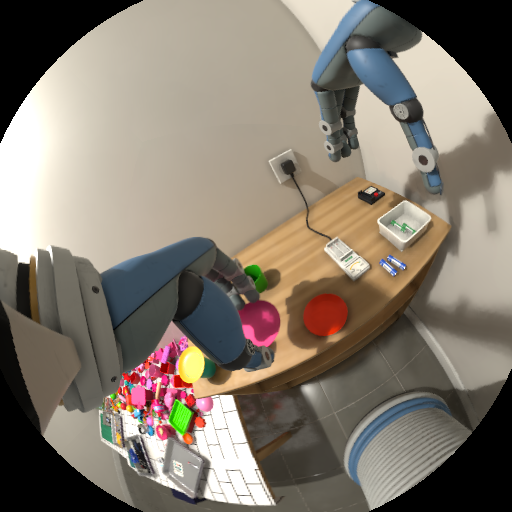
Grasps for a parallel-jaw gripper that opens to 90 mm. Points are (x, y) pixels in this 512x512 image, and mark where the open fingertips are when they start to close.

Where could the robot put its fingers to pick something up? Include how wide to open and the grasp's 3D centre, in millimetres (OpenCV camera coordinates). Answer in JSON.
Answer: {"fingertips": [[334, 267], [356, 250]], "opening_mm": 72, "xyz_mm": [212, 7, 358]}

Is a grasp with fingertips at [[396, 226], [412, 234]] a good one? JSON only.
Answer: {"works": false, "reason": "too_narrow"}

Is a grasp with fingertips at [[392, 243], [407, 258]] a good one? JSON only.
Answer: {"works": false, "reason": "finger_hits_object"}

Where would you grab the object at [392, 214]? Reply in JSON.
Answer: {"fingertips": [[400, 222], [416, 245]]}

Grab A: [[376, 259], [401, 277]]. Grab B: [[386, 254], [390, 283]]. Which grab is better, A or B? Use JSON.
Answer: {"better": "A", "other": "blocked"}

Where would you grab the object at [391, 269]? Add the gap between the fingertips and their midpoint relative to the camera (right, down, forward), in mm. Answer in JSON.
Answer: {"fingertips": [[378, 260], [398, 277]], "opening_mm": 63, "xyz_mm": [287, 27, 286]}

